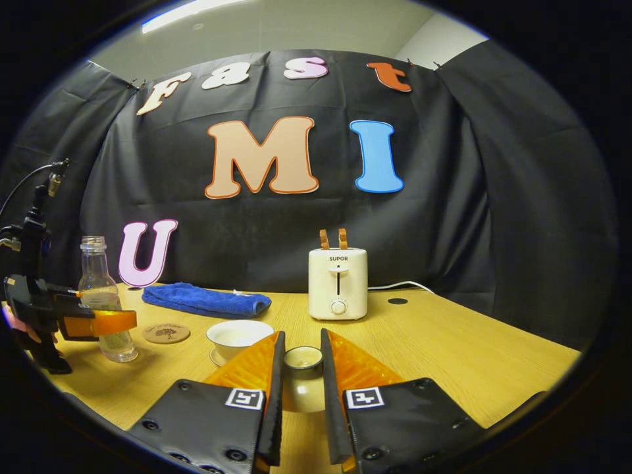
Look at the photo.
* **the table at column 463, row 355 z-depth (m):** 0.216
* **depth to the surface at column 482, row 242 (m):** 0.630
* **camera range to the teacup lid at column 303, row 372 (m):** 0.098
